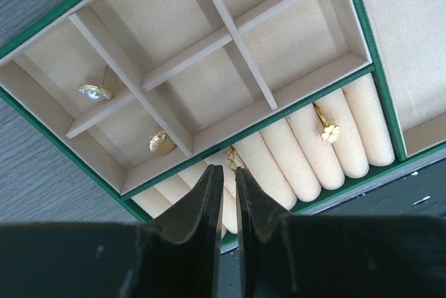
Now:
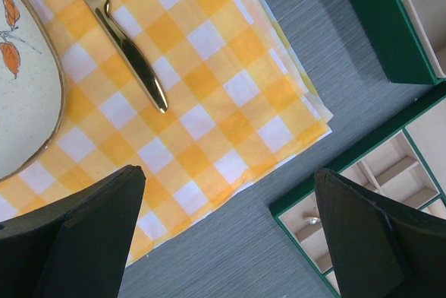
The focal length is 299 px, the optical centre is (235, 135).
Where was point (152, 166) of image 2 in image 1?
out of view
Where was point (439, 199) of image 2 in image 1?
[368, 75]
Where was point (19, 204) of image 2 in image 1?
out of view
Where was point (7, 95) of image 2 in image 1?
out of view
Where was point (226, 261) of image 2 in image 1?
out of view
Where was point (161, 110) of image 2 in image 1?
out of view
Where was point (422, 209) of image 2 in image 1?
[328, 94]
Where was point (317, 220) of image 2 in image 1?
[102, 93]
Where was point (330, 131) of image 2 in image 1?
out of view
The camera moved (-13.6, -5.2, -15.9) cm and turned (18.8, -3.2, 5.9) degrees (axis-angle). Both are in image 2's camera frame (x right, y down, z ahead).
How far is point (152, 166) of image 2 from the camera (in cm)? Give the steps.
In image 1: out of view, so can't triangulate
Depth by eye ~ 27.7 cm
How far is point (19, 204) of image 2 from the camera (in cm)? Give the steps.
In image 1: out of view, so can't triangulate
Depth by eye ~ 27.8 cm
